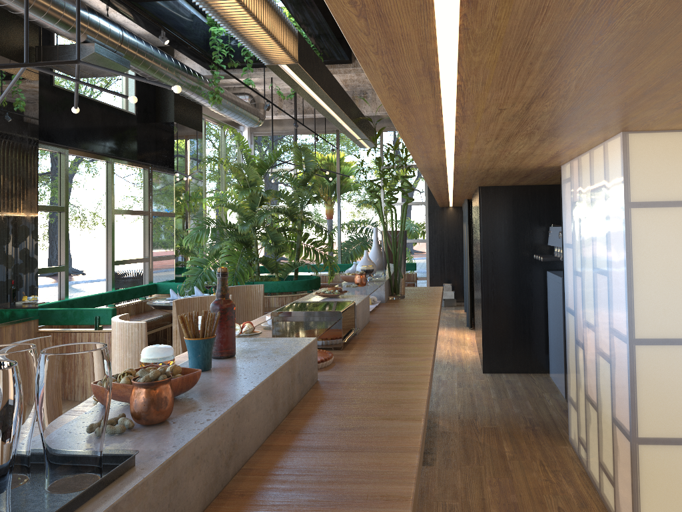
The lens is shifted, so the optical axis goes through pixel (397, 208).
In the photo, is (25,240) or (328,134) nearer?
(25,240)

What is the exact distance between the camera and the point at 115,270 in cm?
812

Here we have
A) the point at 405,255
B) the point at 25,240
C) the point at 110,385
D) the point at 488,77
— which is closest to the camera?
the point at 110,385

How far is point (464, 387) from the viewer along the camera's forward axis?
5871 millimetres

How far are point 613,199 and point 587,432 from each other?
5.30ft

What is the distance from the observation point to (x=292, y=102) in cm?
1231

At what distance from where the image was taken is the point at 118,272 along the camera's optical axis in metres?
8.20

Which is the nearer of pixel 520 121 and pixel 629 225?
pixel 520 121

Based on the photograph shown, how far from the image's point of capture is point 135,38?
21.8ft

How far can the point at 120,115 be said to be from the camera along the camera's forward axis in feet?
26.5

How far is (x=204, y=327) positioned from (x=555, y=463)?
309 centimetres

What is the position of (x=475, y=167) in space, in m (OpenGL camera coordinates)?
(0.59, 0.31, -4.42)

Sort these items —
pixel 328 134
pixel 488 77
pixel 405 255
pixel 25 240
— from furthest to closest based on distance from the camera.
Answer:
pixel 328 134
pixel 25 240
pixel 405 255
pixel 488 77

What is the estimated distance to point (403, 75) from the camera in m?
1.71

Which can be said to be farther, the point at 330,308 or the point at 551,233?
the point at 551,233

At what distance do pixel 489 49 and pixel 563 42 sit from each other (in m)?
0.18

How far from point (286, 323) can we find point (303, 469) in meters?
1.17

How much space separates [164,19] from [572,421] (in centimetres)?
607

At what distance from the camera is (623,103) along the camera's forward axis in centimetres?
217

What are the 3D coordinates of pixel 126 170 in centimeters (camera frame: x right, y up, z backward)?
(-387, 55, -846)

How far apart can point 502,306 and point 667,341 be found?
3626mm

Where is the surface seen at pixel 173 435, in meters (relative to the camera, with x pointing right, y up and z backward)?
(-0.42, -0.43, -1.12)

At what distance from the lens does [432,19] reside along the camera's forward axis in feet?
4.14
